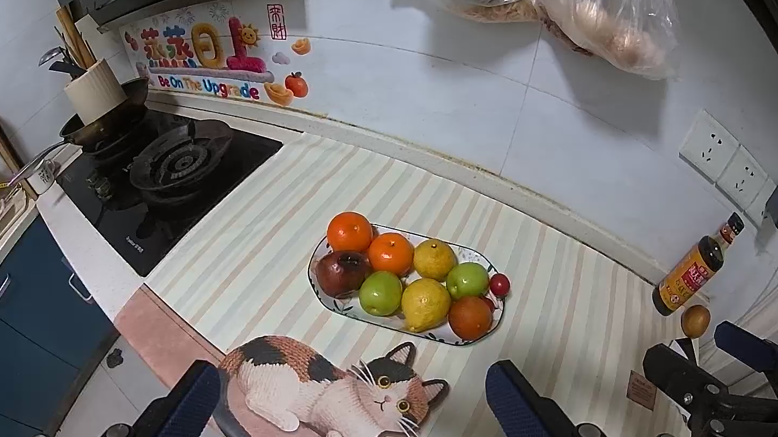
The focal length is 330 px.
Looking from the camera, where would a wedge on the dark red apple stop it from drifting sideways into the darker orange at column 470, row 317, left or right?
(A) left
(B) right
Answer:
B
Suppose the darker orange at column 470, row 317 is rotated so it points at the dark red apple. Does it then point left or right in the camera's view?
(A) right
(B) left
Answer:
B
